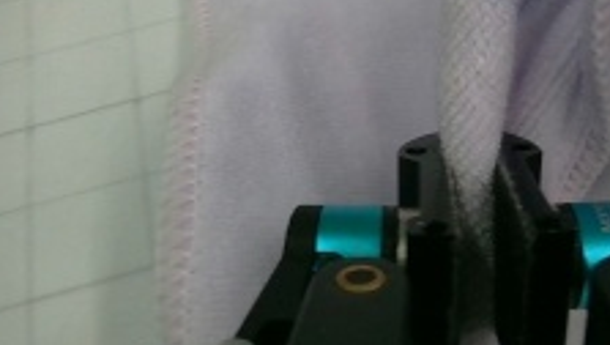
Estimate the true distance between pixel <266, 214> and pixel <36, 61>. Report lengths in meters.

About 0.075 meters apart.

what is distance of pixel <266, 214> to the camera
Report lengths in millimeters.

The camera is 98 millimeters from pixel <266, 214>.

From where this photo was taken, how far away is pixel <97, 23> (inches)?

That's 5.6 inches.

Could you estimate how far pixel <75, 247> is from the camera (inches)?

It's roughly 4.7 inches from the lens.

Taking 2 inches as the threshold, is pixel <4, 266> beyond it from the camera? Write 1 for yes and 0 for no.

1

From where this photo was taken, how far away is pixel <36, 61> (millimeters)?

Depth: 141 millimeters.

